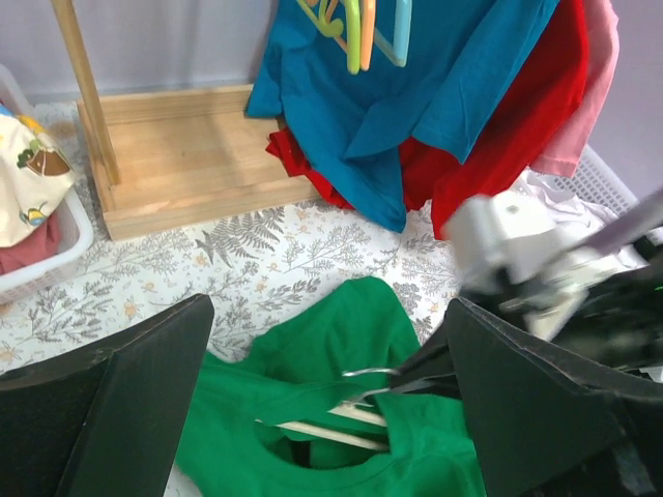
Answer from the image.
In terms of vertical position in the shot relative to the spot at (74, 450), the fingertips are further up.
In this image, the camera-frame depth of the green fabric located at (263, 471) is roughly 16.2 inches.
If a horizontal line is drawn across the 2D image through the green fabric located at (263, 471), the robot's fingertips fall above it.
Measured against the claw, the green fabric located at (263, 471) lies left.
